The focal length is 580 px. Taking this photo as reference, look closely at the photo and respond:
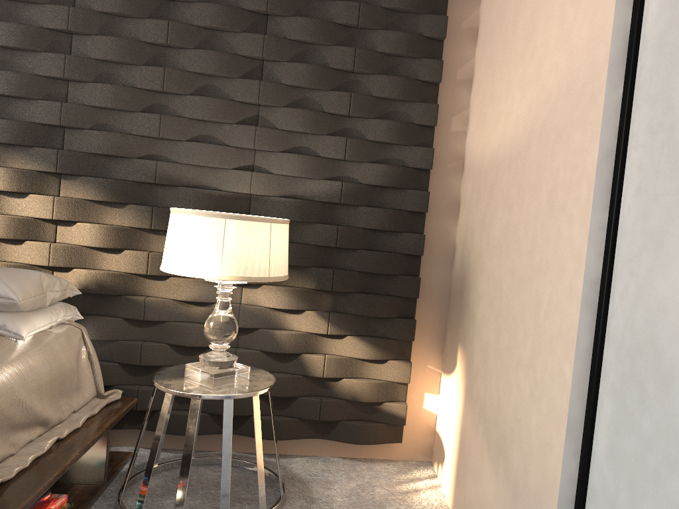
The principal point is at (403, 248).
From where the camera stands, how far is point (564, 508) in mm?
1352

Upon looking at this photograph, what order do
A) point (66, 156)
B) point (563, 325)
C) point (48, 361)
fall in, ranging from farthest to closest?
point (66, 156) → point (48, 361) → point (563, 325)

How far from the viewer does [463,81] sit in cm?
276

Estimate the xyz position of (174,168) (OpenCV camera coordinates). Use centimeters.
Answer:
(-100, -35, 253)

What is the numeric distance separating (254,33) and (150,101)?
540 millimetres

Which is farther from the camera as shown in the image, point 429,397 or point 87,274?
point 429,397

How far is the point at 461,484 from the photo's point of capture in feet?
7.29

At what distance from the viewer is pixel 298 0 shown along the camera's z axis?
2.58 m

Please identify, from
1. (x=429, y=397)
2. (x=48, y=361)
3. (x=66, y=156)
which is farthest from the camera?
(x=429, y=397)

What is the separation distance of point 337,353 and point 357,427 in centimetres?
35

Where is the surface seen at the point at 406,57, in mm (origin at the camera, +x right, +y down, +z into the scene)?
(15, -874, 2663)

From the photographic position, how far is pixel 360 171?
265 cm

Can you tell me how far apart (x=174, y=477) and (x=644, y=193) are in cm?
215

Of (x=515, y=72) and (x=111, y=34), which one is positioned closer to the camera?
(x=515, y=72)

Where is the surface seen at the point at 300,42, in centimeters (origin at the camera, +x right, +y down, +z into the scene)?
(-46, -92, 259)

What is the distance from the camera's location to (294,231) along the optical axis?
2639mm

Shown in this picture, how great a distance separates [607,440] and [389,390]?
1.57 m

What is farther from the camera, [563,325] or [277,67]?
[277,67]

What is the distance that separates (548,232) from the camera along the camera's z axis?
1579mm

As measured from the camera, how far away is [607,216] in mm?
1328

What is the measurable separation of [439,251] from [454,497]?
1083 millimetres

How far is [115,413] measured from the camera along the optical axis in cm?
233

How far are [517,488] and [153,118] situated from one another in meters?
2.05
